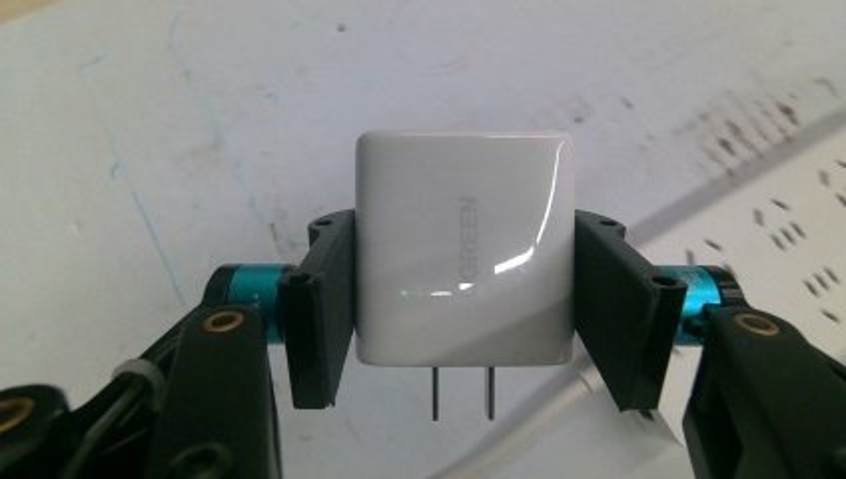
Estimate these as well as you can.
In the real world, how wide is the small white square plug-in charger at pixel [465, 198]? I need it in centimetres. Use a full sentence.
The breadth of the small white square plug-in charger at pixel [465, 198] is about 4.8 cm.
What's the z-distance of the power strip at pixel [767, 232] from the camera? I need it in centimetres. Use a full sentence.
In this image, the depth of the power strip at pixel [767, 232] is roughly 20.6 cm.
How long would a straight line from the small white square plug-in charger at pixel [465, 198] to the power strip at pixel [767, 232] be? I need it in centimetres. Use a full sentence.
The power strip at pixel [767, 232] lies at a distance from the small white square plug-in charger at pixel [465, 198] of about 19.2 cm.
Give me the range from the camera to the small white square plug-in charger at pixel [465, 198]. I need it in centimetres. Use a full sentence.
From the lens, the small white square plug-in charger at pixel [465, 198] is about 9.5 cm away.
